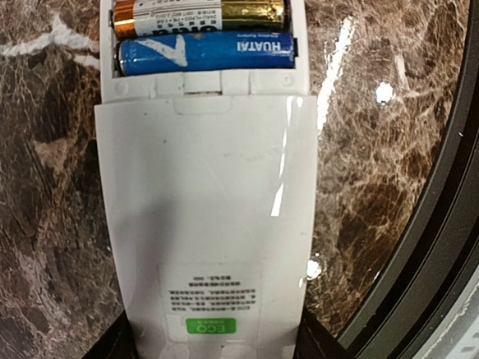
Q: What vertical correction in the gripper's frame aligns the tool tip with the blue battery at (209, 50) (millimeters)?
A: The gripper should go 88 millimeters up.
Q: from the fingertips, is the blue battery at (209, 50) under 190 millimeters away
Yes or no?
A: yes
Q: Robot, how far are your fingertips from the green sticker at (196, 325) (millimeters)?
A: 20 millimeters from the fingertips.
